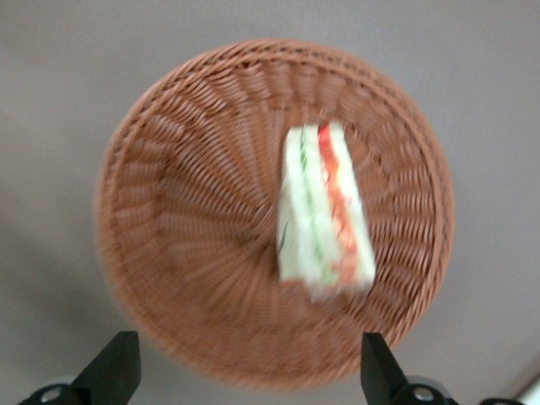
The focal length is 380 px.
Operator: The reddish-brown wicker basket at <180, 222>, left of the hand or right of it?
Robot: Left
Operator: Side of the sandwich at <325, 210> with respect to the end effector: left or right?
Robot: Right
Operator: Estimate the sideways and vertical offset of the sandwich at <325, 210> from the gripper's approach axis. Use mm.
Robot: Right by 42 millimeters, then up by 40 millimeters
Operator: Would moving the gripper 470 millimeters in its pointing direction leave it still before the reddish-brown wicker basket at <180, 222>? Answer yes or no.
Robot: No
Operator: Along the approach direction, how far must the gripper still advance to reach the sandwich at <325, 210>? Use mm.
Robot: 102 millimeters
